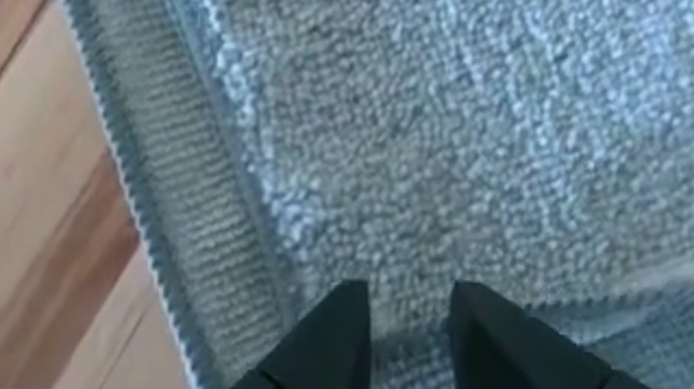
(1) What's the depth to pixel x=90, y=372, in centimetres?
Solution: approx. 13.9 cm
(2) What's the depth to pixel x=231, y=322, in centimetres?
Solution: approx. 12.6 cm
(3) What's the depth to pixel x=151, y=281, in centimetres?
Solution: approx. 14.1 cm
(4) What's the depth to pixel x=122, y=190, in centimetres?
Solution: approx. 14.6 cm
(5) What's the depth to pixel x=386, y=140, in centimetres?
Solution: approx. 13.1 cm
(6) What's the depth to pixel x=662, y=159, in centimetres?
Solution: approx. 13.1 cm
